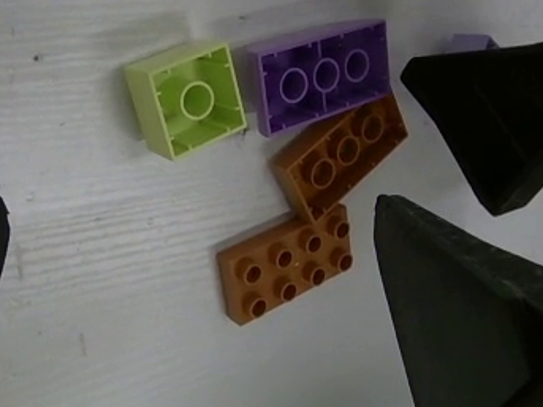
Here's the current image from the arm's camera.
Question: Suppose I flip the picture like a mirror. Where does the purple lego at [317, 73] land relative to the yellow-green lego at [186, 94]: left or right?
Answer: left

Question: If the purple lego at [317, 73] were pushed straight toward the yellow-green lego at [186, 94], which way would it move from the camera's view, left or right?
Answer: left

